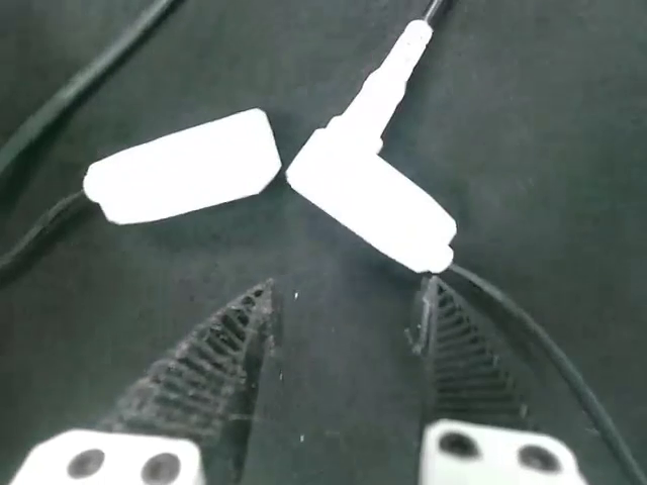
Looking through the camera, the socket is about 4.9 inches away.
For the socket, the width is 0.8 inches.
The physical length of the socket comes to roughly 2.2 inches.
